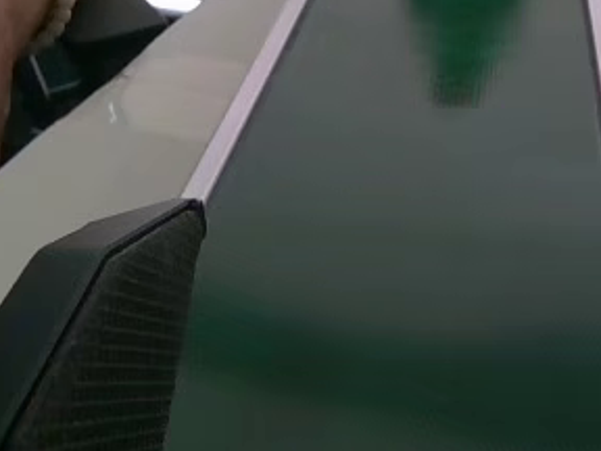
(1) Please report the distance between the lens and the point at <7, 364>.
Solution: 6.8 centimetres
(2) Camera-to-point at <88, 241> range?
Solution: 8.4 centimetres
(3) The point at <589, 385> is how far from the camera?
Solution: 12.5 centimetres
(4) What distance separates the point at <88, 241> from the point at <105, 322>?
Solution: 1.1 centimetres
